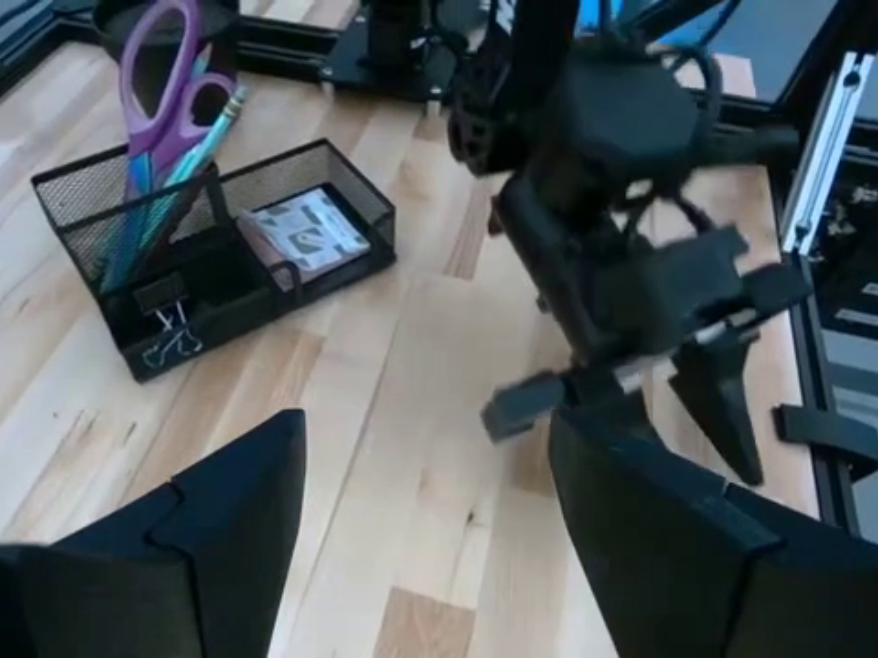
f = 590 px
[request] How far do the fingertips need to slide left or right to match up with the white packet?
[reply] 67 millimeters left
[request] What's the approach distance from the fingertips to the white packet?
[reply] 360 millimeters
